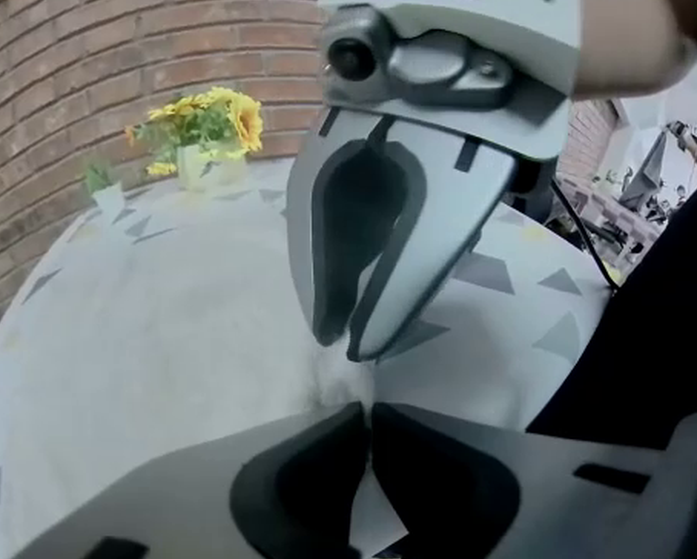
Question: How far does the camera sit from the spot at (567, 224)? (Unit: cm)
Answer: About 73.2 cm.

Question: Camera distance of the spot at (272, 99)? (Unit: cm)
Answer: About 41.9 cm.

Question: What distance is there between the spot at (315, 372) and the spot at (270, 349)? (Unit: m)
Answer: About 0.033 m.

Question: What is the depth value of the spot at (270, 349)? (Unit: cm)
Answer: About 13.6 cm.

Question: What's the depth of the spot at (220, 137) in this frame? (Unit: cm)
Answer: About 30.2 cm.

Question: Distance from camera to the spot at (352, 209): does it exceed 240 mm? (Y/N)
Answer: N.

